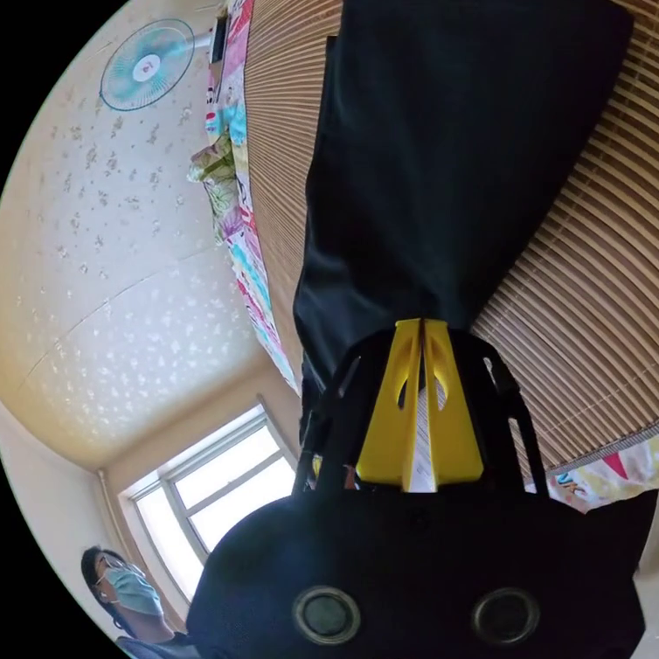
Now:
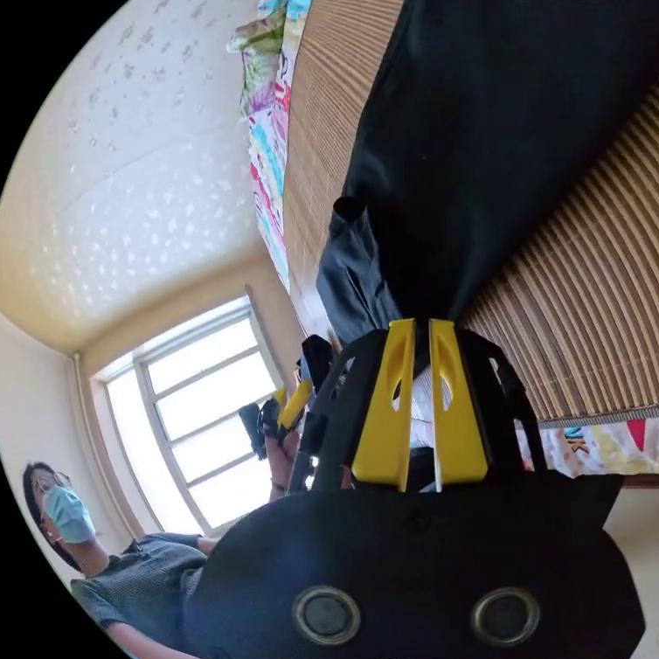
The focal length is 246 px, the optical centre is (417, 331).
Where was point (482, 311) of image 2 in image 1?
hidden
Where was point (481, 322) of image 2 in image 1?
hidden
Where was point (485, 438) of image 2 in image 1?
on the gripper
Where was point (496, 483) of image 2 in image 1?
on the gripper
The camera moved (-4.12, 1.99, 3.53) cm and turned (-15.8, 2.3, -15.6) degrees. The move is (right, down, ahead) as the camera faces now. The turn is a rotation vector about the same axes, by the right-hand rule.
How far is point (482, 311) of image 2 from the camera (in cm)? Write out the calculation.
Same point in image 1: hidden, so can't triangulate
Estimated depth ≈ 20.1 cm
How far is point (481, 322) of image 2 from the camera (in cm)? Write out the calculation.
Same point in image 1: hidden, so can't triangulate
Estimated depth ≈ 20.6 cm
